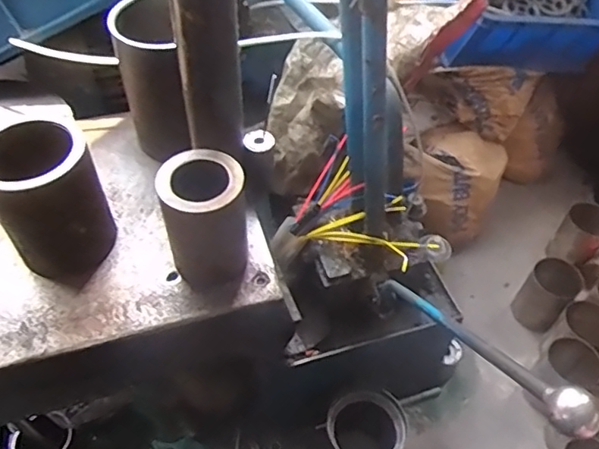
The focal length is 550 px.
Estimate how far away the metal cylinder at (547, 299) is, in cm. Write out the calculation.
Endpoints: (570, 263), (521, 324)
Physical size ≈ 15.7 cm
Size in the image = √((570 - 521)² + (324 - 263)²) = 78 px
Depth = focal length · physical size / size in the image = 550 · 15.7 / 78 = 110.7 cm
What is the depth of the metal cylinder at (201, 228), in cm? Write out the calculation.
Endpoints: (191, 150), (226, 283)
Physical size ≈ 15.4 cm
Size in the image = √((226 - 191)² + (283 - 150)²) = 138 px
Depth = focal length · physical size / size in the image = 550 · 15.4 / 138 = 61.4 cm
